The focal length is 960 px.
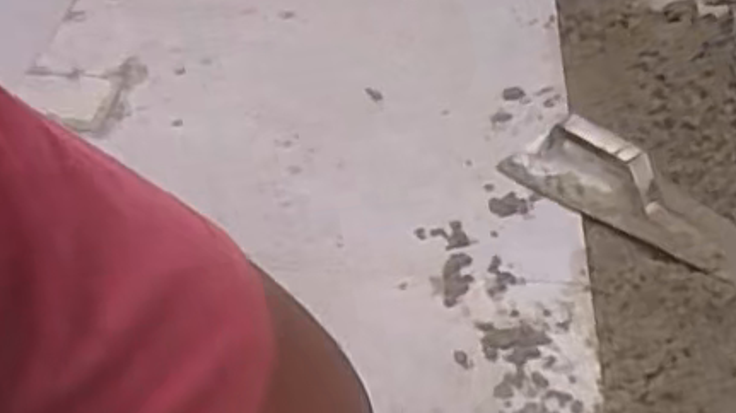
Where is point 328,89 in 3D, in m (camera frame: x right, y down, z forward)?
(-0.041, -0.127, 1.035)

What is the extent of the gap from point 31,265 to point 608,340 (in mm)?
647

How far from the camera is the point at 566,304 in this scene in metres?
0.813

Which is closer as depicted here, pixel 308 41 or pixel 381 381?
pixel 381 381

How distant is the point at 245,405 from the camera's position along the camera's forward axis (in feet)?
0.845

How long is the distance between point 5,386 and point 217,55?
908mm

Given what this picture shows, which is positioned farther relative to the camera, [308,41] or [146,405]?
[308,41]

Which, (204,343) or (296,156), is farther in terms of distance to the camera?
(296,156)

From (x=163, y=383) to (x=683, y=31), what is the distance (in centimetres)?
105.9

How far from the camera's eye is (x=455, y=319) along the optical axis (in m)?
0.805

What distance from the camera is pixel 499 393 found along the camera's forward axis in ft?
2.447

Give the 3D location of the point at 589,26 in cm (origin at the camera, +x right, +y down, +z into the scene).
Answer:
(27.3, -22.1, 114.7)

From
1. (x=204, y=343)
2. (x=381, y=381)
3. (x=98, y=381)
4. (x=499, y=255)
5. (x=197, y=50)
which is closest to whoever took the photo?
(x=98, y=381)

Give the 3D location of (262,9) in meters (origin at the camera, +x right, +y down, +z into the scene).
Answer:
(-0.126, -0.238, 1.160)

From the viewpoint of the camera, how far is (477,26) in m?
1.139

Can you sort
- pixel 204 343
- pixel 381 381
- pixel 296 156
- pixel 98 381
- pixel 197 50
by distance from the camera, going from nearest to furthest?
1. pixel 98 381
2. pixel 204 343
3. pixel 381 381
4. pixel 296 156
5. pixel 197 50

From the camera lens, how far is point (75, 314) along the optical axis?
0.210 meters

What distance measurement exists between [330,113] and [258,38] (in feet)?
0.554

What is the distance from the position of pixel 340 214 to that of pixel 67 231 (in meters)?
0.679

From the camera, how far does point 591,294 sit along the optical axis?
32.38 inches

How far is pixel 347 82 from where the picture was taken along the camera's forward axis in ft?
3.442

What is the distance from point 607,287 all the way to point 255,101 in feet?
1.386

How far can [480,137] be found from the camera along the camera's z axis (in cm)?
98.0
